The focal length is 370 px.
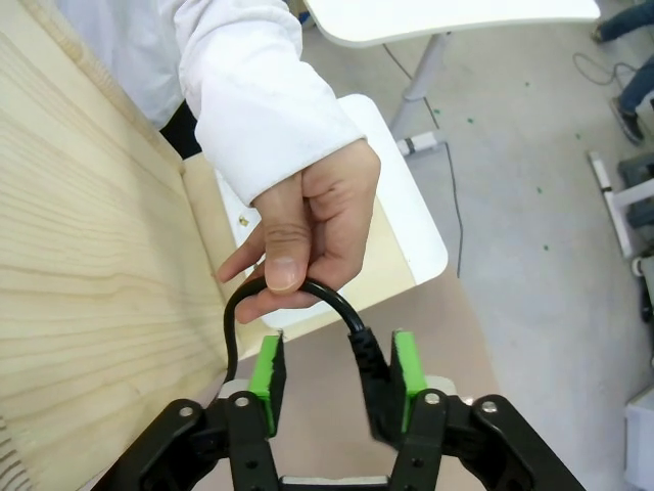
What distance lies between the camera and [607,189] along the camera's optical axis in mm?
1380

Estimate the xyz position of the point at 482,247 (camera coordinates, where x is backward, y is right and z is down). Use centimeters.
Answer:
(-133.9, 59.6, -2.4)

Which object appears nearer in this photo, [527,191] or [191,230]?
[191,230]

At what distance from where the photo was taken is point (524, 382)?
4.156 feet

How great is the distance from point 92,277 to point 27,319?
46mm

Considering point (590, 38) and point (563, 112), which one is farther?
point (590, 38)

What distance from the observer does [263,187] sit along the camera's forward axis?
0.163 m

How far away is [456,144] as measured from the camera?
1.401 m

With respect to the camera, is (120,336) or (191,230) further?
(191,230)

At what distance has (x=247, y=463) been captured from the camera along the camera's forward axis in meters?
0.075

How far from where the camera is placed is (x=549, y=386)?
1.266 metres

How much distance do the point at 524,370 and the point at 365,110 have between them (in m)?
1.330

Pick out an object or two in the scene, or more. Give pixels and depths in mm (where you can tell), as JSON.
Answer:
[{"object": "white side table", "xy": [451, 16], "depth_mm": 452}, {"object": "cable", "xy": [326, 295]}]

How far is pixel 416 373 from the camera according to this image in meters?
0.112

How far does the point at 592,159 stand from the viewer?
4.626ft

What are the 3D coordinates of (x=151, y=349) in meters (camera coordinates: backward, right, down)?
(-0.148, -0.078, 0.042)

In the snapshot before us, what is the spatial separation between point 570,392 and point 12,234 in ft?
5.715

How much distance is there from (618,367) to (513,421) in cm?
184.0
